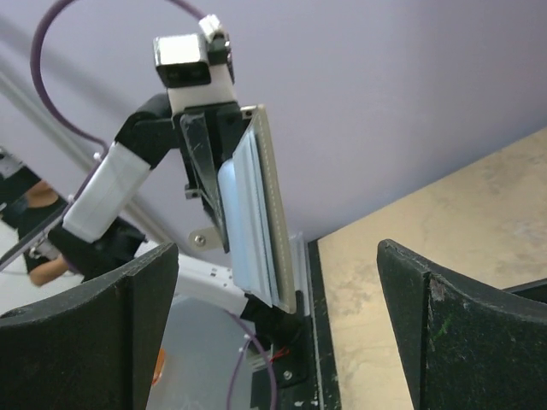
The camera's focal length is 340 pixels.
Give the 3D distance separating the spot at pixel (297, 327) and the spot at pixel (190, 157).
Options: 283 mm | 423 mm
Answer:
423 mm
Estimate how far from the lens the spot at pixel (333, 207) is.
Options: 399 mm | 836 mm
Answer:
836 mm
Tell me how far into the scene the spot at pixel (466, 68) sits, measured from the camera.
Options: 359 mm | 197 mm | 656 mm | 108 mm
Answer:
656 mm
